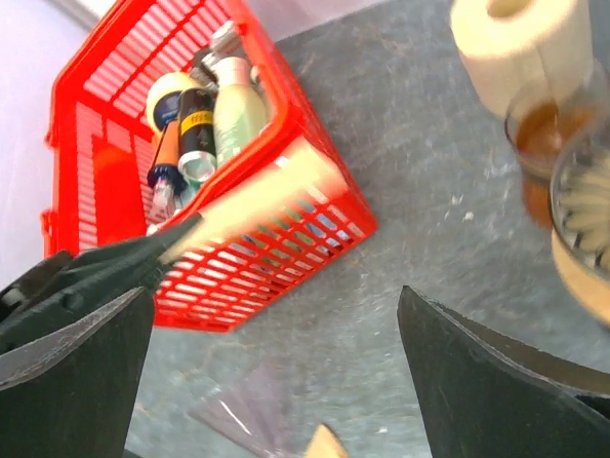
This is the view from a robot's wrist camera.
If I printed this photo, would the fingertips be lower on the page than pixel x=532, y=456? No
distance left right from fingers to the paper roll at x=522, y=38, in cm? Right: 21.0 cm
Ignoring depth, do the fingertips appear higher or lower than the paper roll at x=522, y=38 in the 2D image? Lower
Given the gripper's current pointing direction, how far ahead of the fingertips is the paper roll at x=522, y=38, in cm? 29.0 cm
